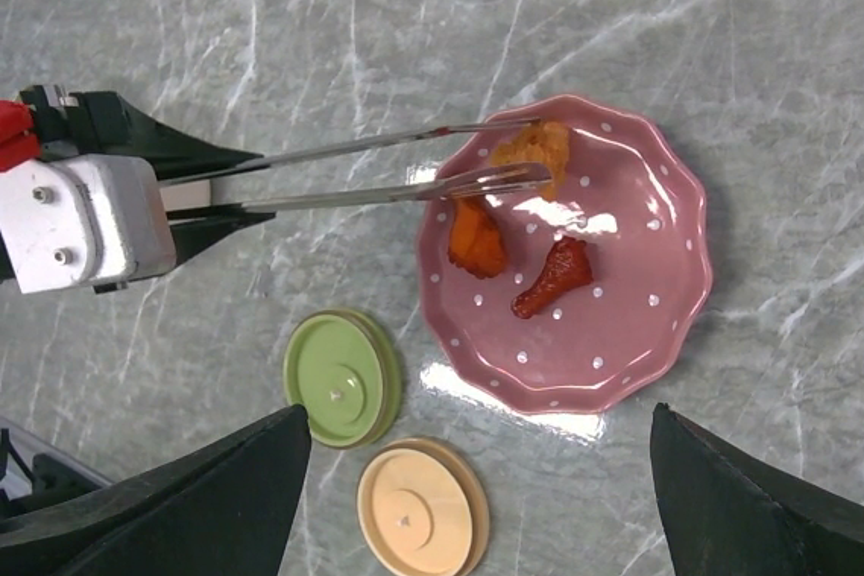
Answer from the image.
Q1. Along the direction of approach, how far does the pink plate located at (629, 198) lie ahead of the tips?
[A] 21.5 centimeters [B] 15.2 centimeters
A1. [A]

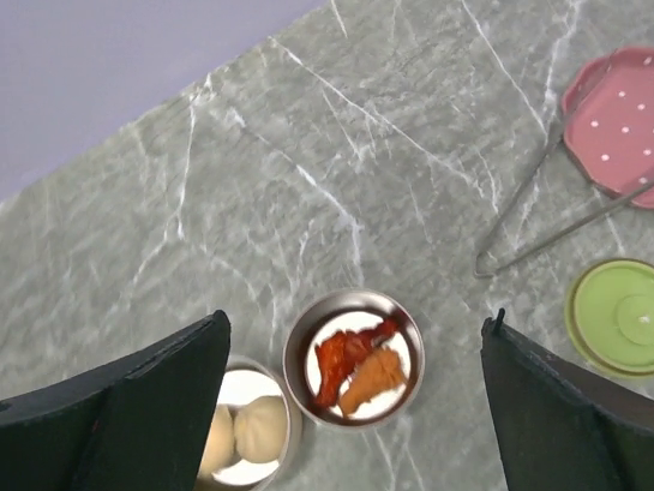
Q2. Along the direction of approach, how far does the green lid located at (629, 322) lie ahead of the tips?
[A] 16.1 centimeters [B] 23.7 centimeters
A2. [A]

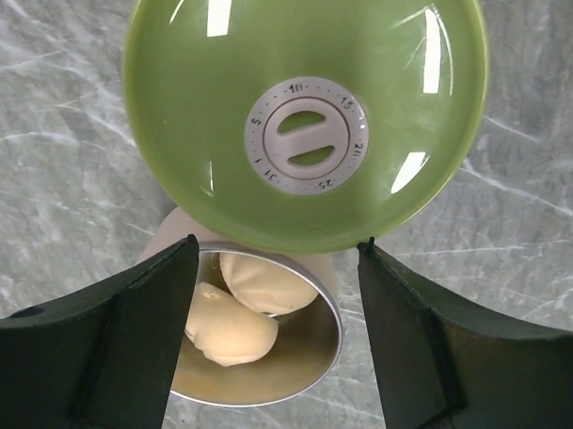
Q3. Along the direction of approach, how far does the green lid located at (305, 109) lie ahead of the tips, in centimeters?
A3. 2.1 centimeters

